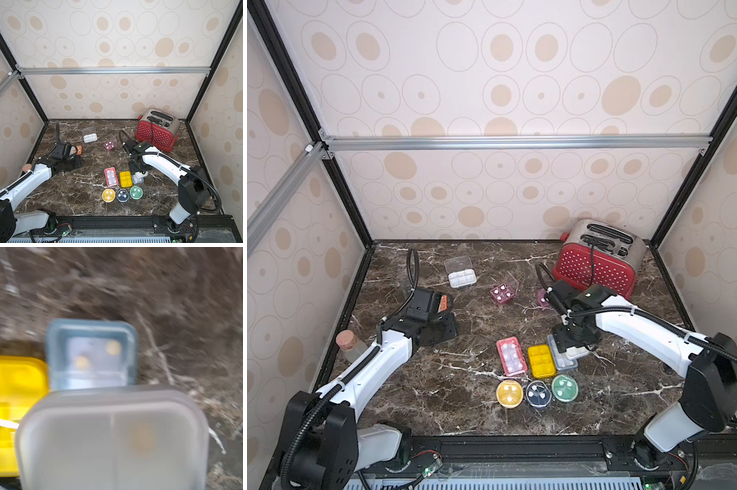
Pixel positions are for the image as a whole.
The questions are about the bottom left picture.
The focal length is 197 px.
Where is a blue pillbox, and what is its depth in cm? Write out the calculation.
Position in the image: (91, 351)
Edge pixels: (46, 354), (137, 354)
Apparent size = 137 - 46 = 91 px
Actual size ≈ 6.9 cm
Depth = focal length × actual size / apparent size = 197 × 6.9 / 91 = 14.9 cm
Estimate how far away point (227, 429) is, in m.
0.213
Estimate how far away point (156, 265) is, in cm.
15.7
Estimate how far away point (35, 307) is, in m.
0.154
